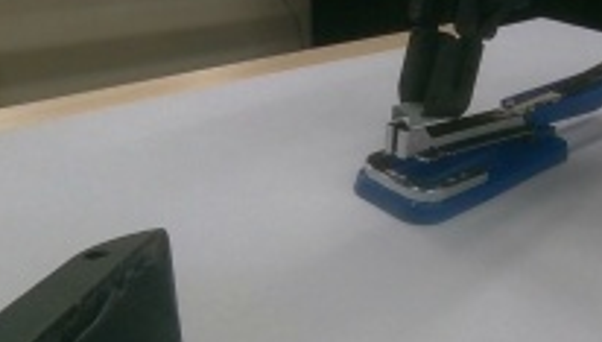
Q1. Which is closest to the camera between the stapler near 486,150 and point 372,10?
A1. stapler near 486,150

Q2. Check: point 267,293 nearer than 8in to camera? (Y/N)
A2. N

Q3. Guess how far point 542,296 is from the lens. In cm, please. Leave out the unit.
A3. 24.7

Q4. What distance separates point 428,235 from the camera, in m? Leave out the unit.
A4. 0.292

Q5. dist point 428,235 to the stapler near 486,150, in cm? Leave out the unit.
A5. 7.1

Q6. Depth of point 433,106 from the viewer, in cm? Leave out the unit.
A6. 30.9

